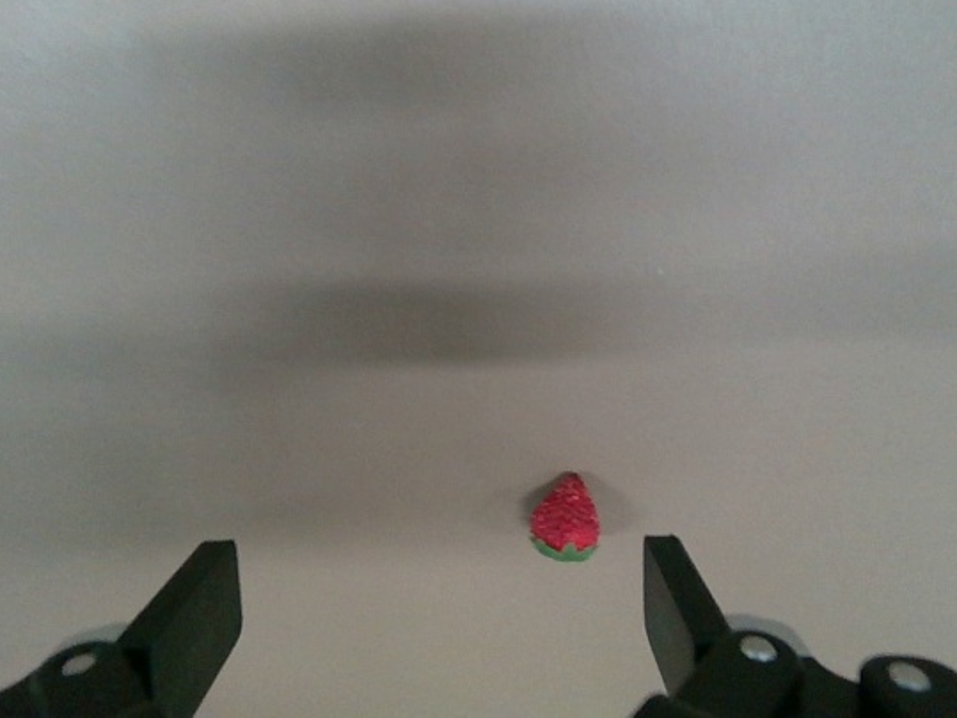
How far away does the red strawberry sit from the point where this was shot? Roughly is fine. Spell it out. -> Three hundred millimetres
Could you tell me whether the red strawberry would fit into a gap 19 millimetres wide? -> Nope
